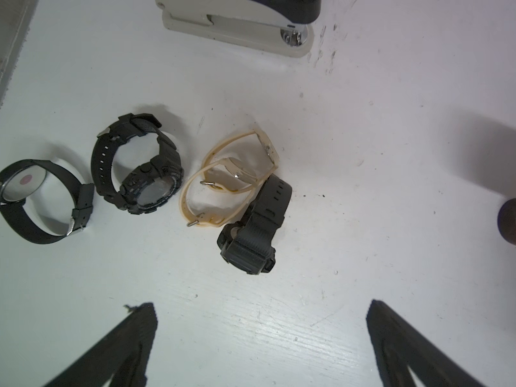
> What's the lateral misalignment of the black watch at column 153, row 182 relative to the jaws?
Should be 3.5 in left.
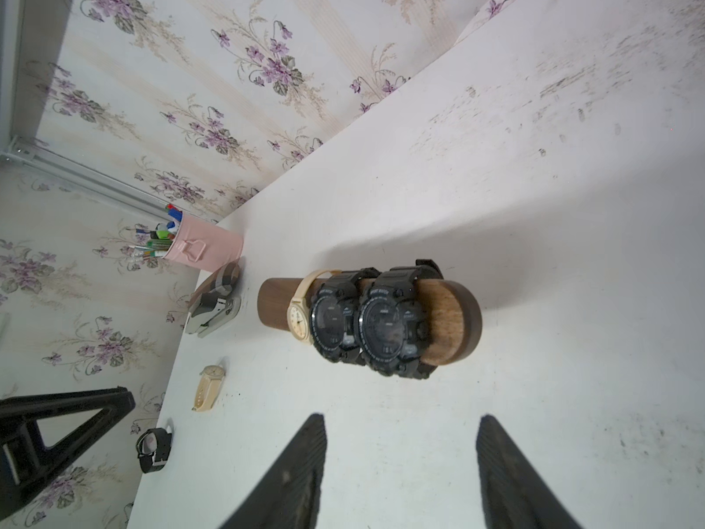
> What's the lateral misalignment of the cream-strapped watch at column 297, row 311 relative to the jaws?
Should be 3.4 in left.
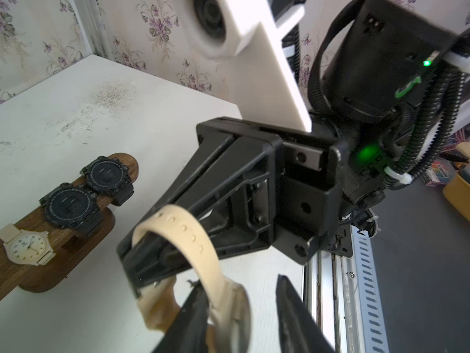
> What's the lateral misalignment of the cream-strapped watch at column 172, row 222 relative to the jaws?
Should be 1.1 in left.
